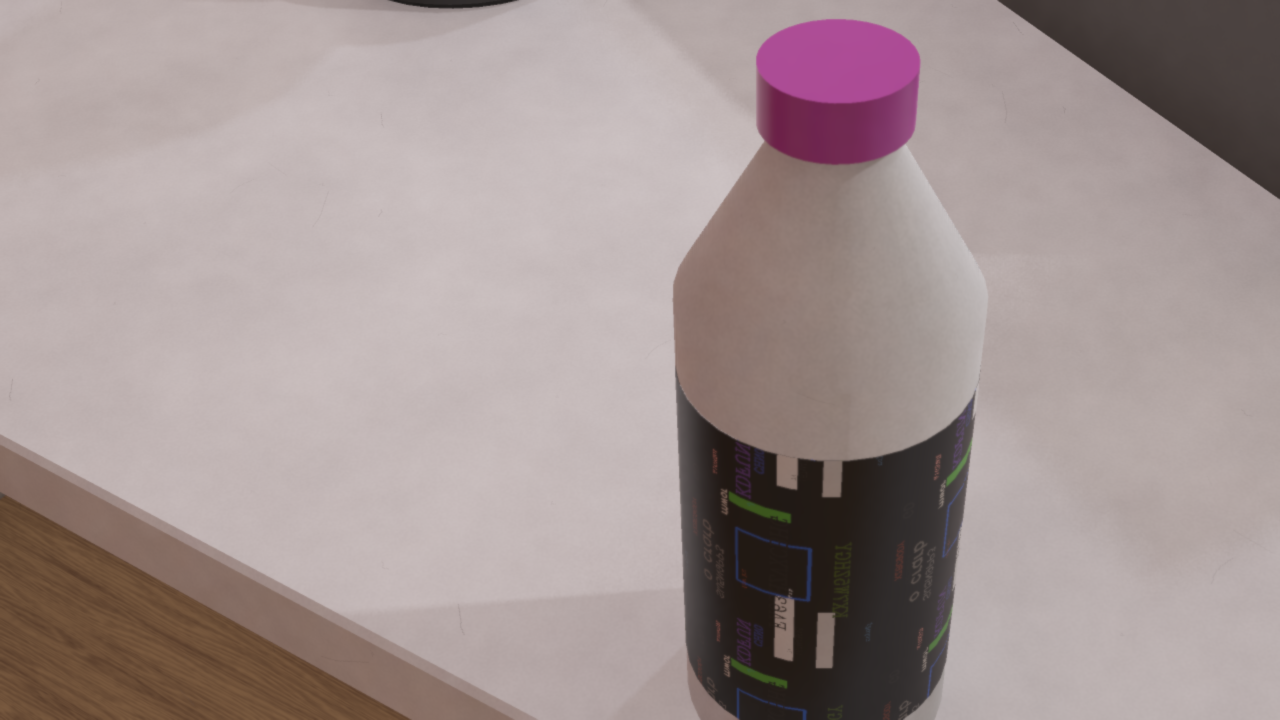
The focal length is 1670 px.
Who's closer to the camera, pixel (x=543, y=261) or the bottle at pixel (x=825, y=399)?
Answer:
The bottle at pixel (x=825, y=399).
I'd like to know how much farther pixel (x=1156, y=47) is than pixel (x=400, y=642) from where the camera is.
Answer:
163 mm.
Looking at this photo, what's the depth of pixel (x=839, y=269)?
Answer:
311 mm.
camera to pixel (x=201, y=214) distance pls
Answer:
585 mm.
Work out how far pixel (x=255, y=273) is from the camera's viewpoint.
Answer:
558 mm.
